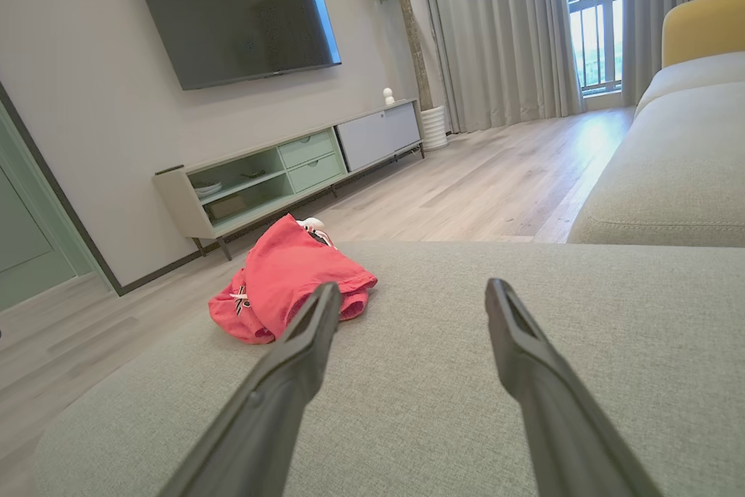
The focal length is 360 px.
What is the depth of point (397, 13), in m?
3.23
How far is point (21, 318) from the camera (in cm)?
198.8
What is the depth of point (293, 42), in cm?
236.1
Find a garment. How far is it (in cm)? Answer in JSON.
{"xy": [287, 278], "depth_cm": 37.0}
